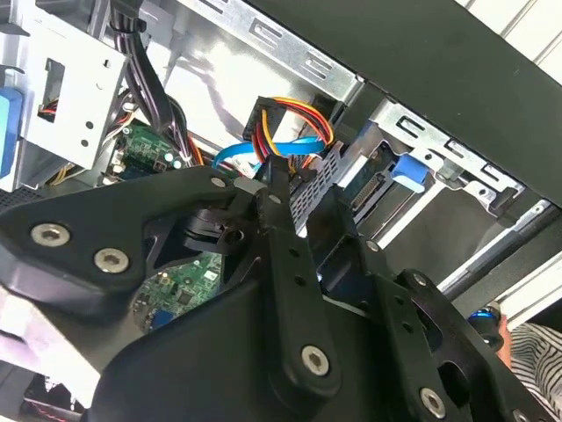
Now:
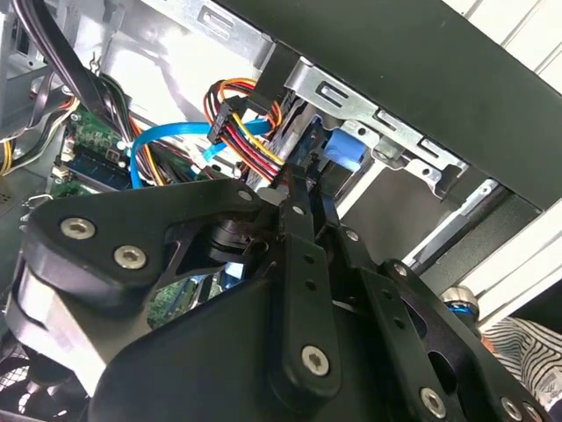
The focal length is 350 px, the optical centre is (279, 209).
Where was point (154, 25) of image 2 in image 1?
[204, 44]
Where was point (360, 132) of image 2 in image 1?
[427, 157]
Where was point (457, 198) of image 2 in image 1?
[512, 216]
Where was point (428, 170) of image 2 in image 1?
[485, 191]
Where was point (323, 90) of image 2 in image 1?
[403, 123]
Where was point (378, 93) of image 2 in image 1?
[453, 127]
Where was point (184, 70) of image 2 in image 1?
[231, 87]
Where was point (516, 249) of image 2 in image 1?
hidden
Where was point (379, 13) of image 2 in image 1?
[462, 61]
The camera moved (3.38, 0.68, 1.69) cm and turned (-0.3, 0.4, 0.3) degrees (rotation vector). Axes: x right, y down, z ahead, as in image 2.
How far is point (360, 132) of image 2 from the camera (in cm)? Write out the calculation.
Same point in image 1: (427, 157)
Lens distortion: small
Without the rotation = (427, 157) rotated by (0.3, -0.4, -0.3) degrees = (424, 155)
Shift in x = 424 - 360 = 64 px
Pixels from centre = 424 - 279 = 145 px
Depth = (focal length · move right - pixels from centre · move ahead) / shift = (350 · 3.38 - 145 · 1.69) / 64 = (1183 - 245.05) / 64 = 937.95 / 64 = 14.7 cm
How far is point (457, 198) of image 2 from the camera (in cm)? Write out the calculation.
Same point in image 1: (512, 216)
Lens distortion: small
Without the rotation = (512, 216) rotated by (0.3, -0.4, -0.3) degrees = (508, 213)
Shift in x = 508 - 457 = 51 px
Pixels from centre = 508 - 279 = 229 px
Depth = (focal length · move right - pixels from centre · move ahead) / shift = (350 · 3.38 - 229 · 1.69) / 51 = (1183 - 387.01) / 51 = 795.99 / 51 = 15.6 cm
